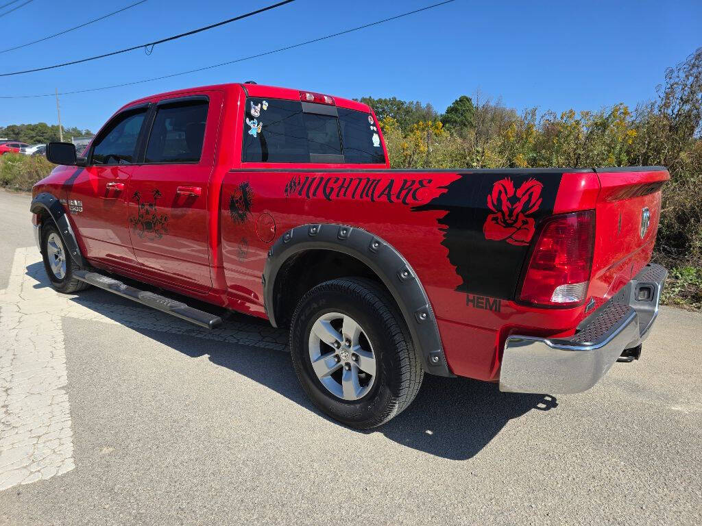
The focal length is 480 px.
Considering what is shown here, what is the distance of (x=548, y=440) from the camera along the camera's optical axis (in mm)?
2633

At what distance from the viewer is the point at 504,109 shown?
10203 millimetres

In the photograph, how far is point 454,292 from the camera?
2.23 metres

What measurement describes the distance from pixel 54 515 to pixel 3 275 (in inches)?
210

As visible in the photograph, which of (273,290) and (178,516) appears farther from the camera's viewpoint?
(273,290)

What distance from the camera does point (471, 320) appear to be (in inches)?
86.8

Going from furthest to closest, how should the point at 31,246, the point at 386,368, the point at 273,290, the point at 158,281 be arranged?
the point at 31,246, the point at 158,281, the point at 273,290, the point at 386,368

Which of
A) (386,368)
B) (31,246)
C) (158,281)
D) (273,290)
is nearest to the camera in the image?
(386,368)

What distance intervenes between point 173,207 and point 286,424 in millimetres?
1804

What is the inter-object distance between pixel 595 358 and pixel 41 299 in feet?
17.8

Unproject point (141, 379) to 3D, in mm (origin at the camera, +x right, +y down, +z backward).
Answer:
(-1461, 816, -3371)

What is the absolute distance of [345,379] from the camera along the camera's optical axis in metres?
2.76

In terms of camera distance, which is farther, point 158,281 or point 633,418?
point 158,281

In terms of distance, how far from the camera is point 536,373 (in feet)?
6.79

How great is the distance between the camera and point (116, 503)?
7.14ft

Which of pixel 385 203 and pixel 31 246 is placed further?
pixel 31 246

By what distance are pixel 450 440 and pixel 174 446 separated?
150 cm

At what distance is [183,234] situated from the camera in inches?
139

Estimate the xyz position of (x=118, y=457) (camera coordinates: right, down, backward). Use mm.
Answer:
(-1207, 1008, -2506)

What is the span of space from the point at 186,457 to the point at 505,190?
2.06m

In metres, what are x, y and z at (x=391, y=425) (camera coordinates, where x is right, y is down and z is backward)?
(0.23, 0.95, -2.83)

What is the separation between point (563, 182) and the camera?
194cm

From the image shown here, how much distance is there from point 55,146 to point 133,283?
5.15 feet
